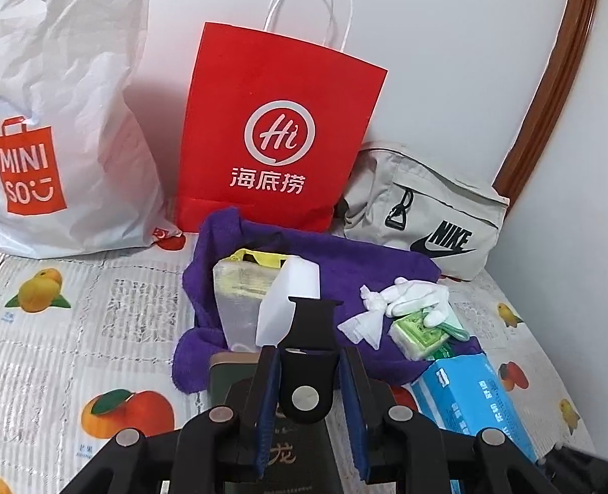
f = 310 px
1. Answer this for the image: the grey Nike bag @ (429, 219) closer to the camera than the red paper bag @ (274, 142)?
nope
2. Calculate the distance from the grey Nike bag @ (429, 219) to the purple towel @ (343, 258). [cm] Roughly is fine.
15 cm
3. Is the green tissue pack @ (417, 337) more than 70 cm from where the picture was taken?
nope
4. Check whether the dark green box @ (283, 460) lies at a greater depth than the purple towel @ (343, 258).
nope
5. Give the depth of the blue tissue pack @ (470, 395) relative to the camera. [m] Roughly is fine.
0.25 m
